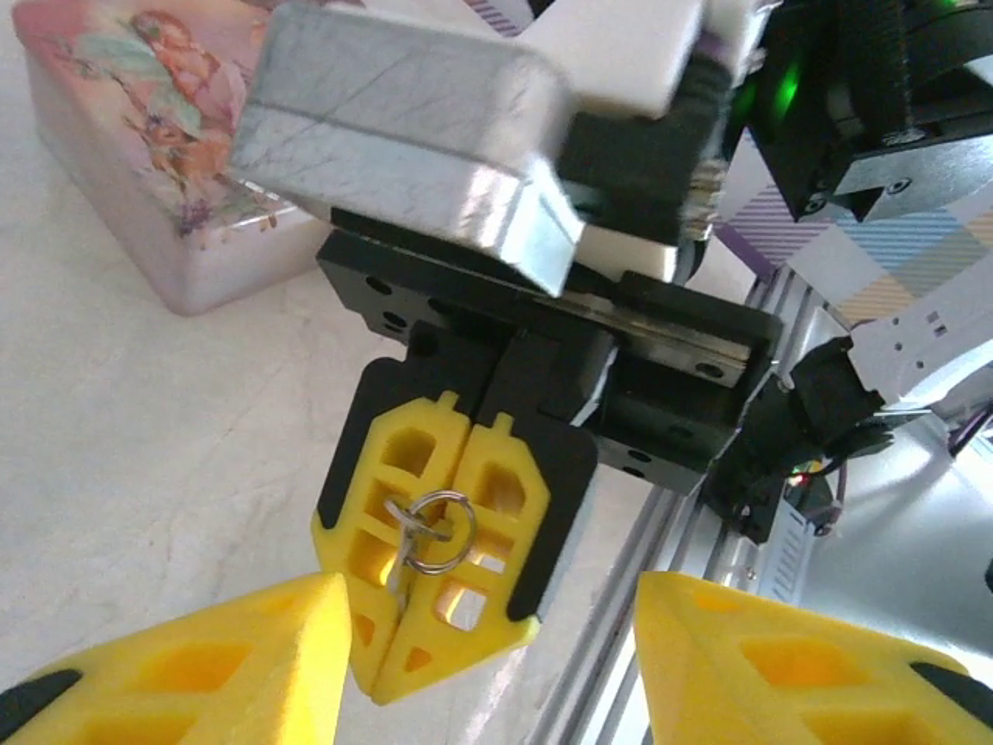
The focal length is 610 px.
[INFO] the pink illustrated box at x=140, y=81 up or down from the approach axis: Up.
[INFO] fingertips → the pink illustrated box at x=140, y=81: 38.2 centimeters.
